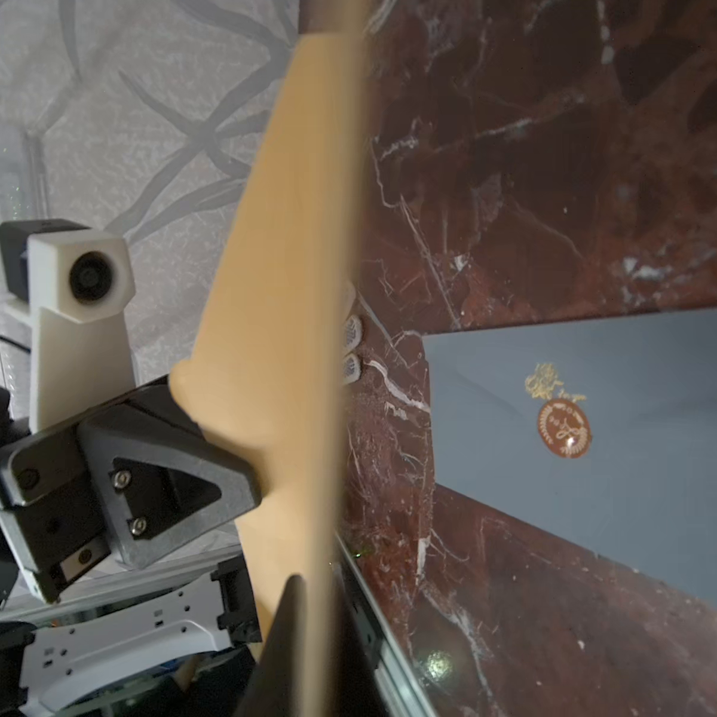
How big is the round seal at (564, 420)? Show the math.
True size: about 2.9 cm
Edges: (564, 399), (564, 457)
Size in the image = 457 - 399 = 58 px
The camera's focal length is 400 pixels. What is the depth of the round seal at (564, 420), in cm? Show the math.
Depth = focal length * true size / size in the image = 400 * 2.9 / 58 = 20.0 cm
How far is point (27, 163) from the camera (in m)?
0.511
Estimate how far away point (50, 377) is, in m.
0.175
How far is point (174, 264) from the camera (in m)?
0.621
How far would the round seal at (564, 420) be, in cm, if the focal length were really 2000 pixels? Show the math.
Depth = focal length * true size / size in the image = 2000 * 2.9 / 58 = 100.0 cm
